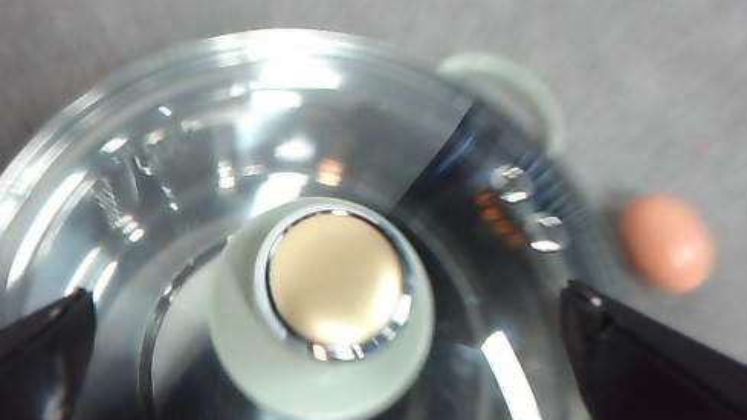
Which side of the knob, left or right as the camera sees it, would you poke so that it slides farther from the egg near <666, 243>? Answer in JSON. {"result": "right"}
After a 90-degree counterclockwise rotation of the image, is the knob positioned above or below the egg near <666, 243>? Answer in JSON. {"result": "below"}
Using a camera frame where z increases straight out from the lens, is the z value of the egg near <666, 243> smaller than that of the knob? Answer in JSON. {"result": "no"}
